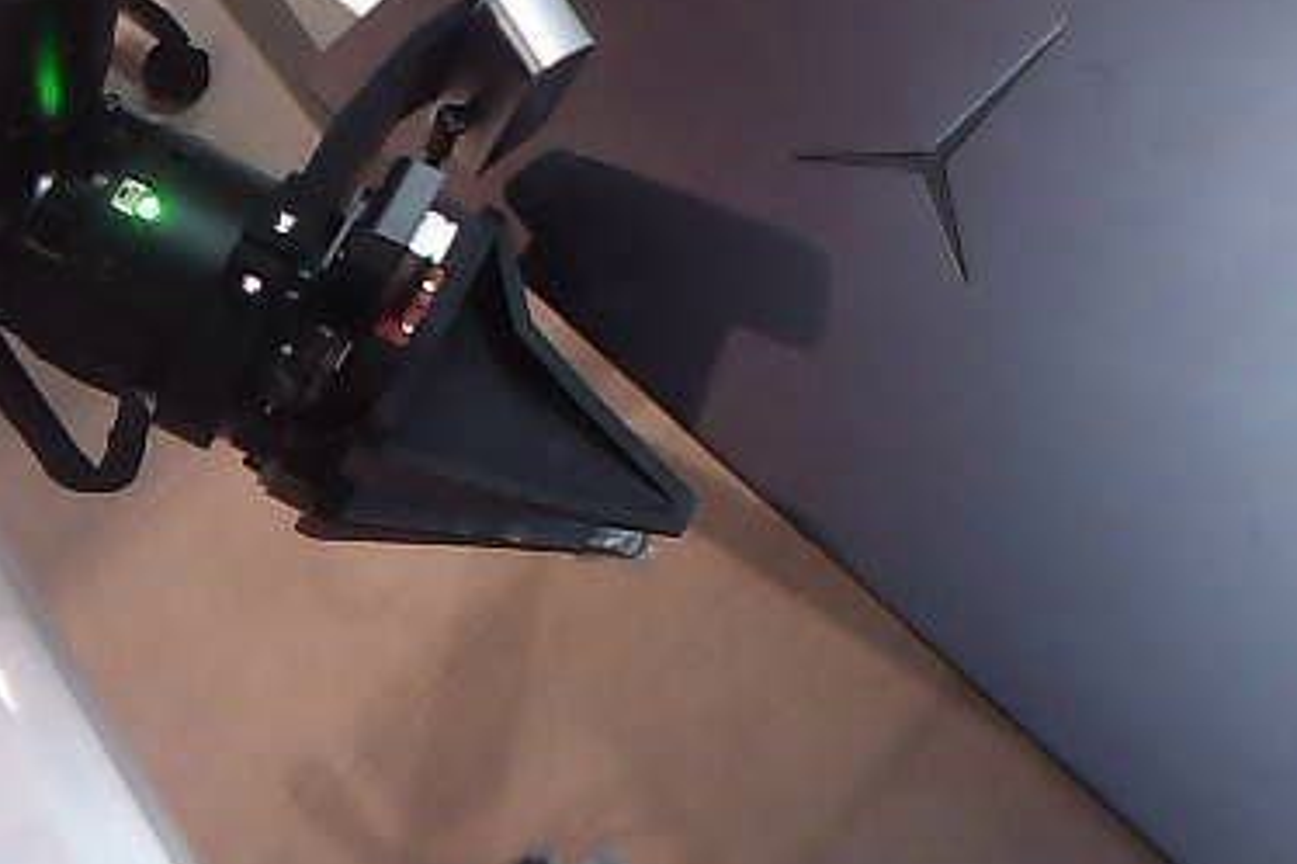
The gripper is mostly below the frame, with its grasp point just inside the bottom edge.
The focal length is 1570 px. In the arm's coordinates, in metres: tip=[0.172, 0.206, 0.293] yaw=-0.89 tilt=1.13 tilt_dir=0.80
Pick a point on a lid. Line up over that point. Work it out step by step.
Lid: pixel (1139, 359)
Going straight down, the gripper lands: below the image
Offset right in the image ≈ 0.047 m
Offset up in the image ≈ 0.160 m
Image right, in the arm's axes = (cos(yaw), sin(yaw)) = (cos(-0.89), sin(-0.89)) = (0.629, -0.777)
Image up, in the arm's axes = (-sin(yaw), cos(yaw)) = (0.777, 0.629)
Move = offset right * image right + offset up * image up = 0.047 * (0.629, -0.777) + 0.160 * (0.777, 0.629) = (0.154, 0.064) m
Goal = tip + move = (0.172, 0.206) + (0.154, 0.064) = (0.326, 0.270) m
Distance to move = sqrt(0.154^2 + 0.064^2) = 0.167 m
Lined up already (within 0.02 m)? 0.167 >= 0.02, so no
